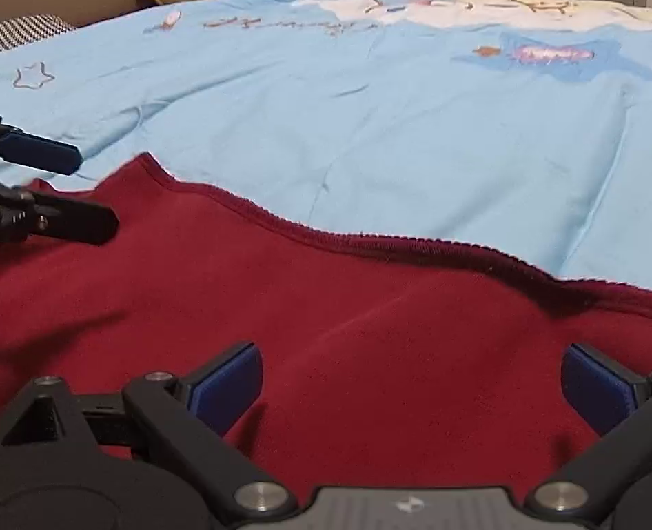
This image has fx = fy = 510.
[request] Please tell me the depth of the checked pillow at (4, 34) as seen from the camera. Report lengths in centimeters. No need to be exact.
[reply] 123 cm
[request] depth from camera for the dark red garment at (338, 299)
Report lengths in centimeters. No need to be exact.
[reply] 23 cm
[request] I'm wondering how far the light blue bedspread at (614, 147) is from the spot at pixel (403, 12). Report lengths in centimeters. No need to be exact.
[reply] 79 cm
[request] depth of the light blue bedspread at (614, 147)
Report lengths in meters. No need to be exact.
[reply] 0.35 m
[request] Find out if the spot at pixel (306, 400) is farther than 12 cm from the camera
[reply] Yes
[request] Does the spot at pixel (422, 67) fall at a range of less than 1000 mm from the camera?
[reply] Yes
